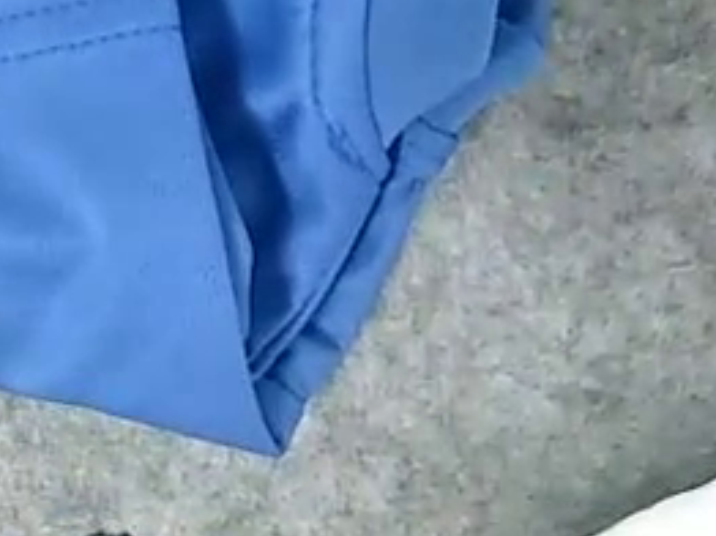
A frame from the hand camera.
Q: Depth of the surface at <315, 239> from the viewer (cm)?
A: 21.2 centimetres
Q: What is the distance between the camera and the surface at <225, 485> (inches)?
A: 9.1 inches
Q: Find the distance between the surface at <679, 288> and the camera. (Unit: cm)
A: 23.4 centimetres
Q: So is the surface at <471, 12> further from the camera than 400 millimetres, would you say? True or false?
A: false
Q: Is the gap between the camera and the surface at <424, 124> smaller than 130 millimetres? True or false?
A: false
